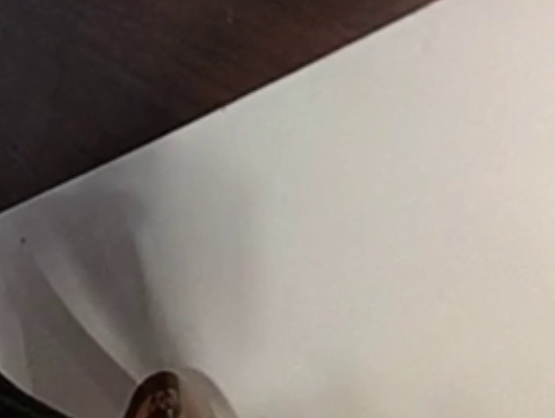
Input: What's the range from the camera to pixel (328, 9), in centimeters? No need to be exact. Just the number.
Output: 9
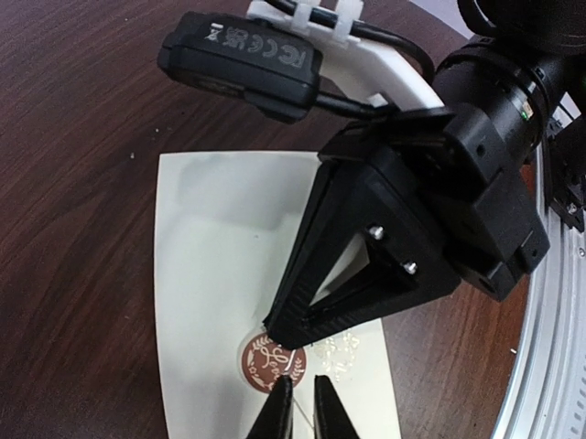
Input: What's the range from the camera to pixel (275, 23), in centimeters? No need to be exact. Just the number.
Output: 8
